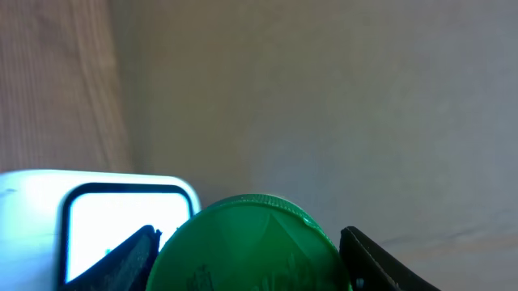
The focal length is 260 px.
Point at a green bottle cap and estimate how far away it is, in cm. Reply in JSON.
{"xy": [252, 246], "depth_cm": 7.7}
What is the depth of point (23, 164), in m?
0.18
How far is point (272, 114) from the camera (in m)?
0.24
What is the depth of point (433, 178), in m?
0.19
